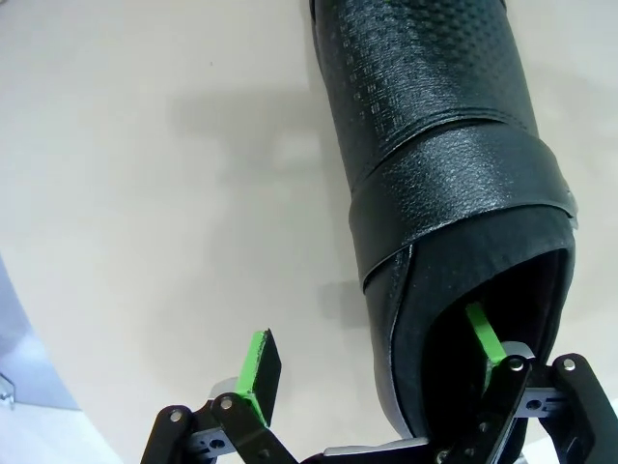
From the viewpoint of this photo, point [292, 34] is 13.8 centimetres away.
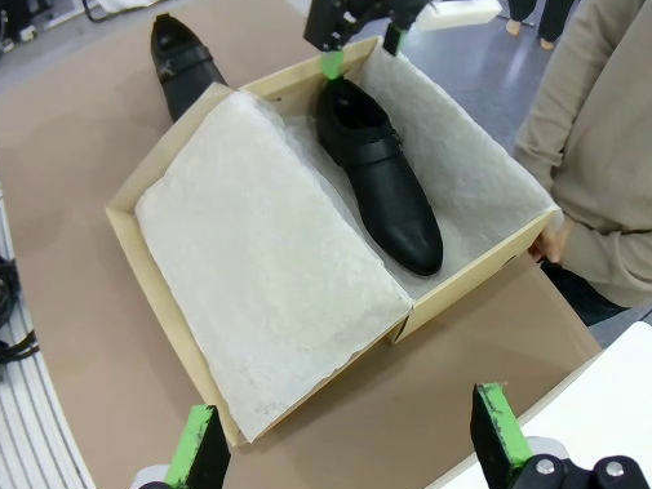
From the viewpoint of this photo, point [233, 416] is 45.4 centimetres away.
